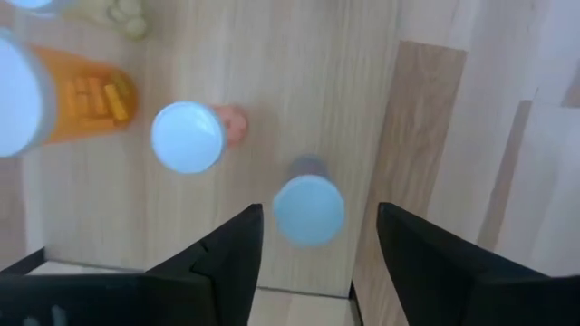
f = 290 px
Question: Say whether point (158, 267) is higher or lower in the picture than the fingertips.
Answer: lower

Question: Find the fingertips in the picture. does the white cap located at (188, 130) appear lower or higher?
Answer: higher

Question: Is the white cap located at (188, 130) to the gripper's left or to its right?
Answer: left

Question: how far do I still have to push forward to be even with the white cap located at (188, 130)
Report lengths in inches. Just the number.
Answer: 0.3

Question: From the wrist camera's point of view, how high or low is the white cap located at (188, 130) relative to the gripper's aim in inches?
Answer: up: 1.2

